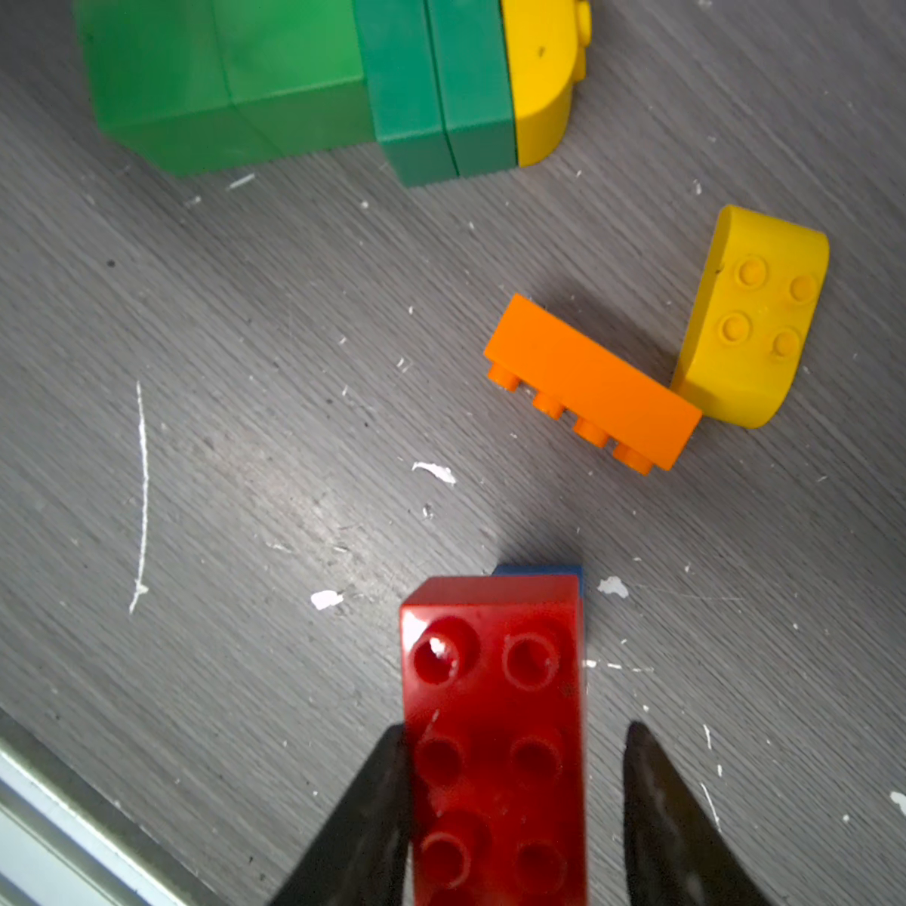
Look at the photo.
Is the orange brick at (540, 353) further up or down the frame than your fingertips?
up
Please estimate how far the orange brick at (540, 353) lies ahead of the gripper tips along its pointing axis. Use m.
0.077 m
